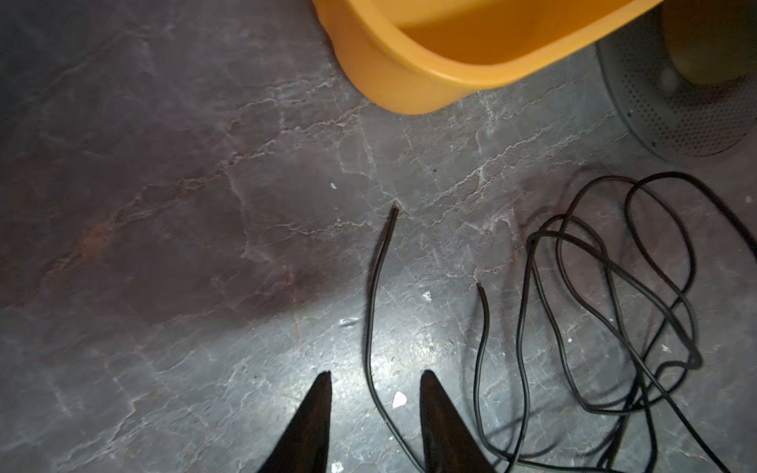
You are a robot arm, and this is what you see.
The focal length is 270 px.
How much reach is still needed along the approach axis to get level with the perforated spool in cm? Just the number.
14.8
How far should the hand move laterally to line up with the yellow bin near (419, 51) in cm?
right: 1.4
Looking down the gripper's axis, how far ahead of the tips is the yellow bin in cm? Just the number.
3.3
Quick one: lateral offset from the jaws to the perforated spool in cm?
right: 23.5
wrist cam says up or down from the gripper axis for the yellow bin?
up
